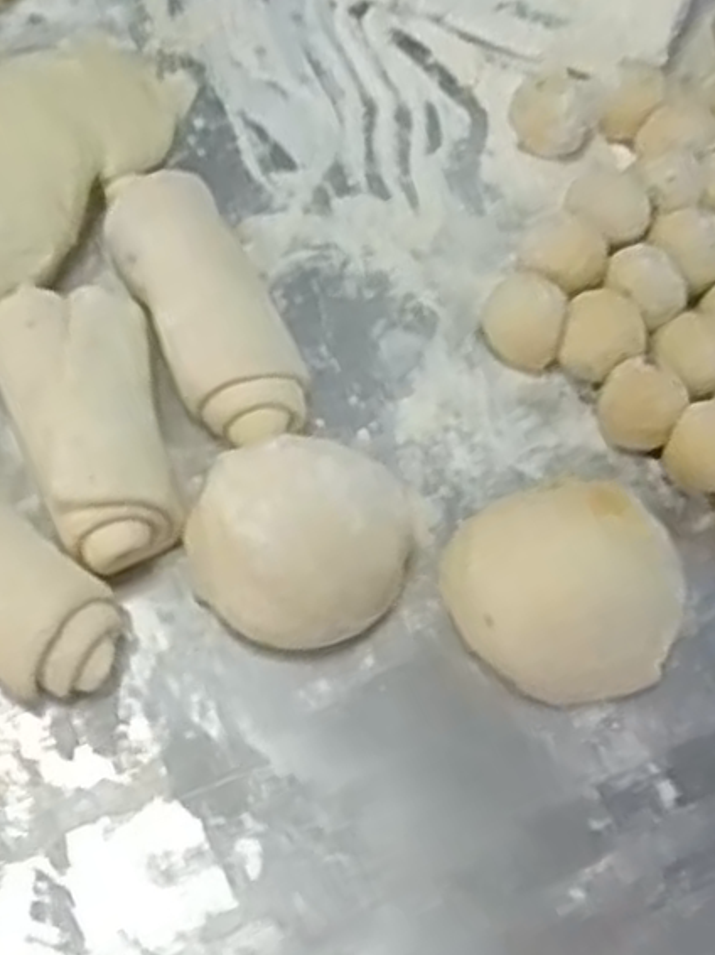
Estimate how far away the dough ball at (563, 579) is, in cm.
50.7
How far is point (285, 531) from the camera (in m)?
0.478
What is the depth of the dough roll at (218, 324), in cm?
57.7
